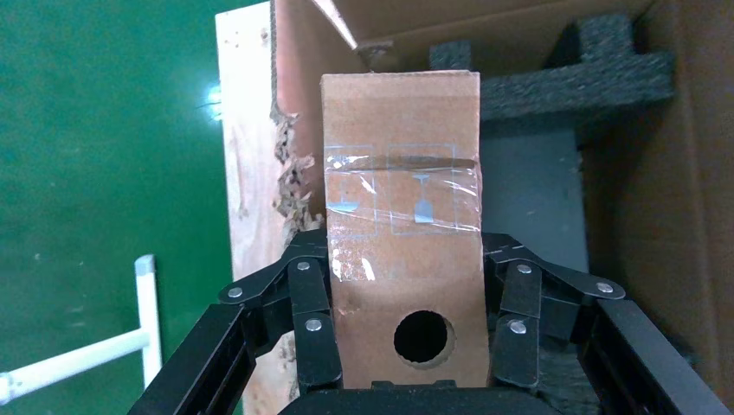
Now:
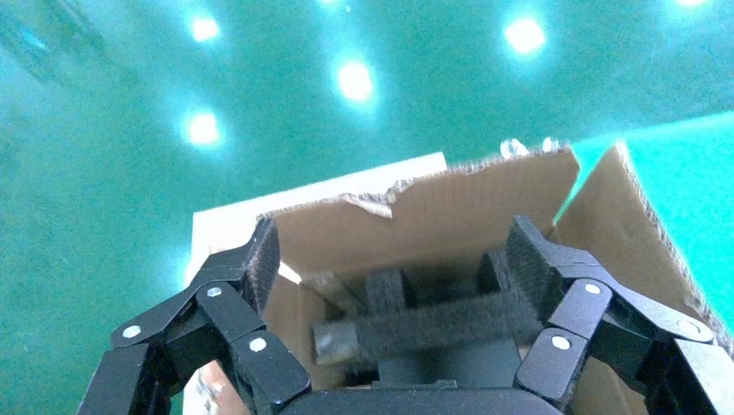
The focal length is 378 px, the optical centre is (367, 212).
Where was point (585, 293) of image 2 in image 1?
on the gripper
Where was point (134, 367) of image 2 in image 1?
on the gripper
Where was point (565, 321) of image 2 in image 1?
on the gripper
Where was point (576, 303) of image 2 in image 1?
on the gripper
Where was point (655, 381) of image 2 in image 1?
on the gripper
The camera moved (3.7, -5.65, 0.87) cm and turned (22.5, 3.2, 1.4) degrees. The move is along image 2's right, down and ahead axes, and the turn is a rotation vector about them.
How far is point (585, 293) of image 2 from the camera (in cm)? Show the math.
In image 1: it moves with the camera, so can't triangulate
Depth: about 10.5 cm
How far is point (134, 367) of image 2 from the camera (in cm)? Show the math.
In image 1: it moves with the camera, so can't triangulate
Depth: about 8.4 cm
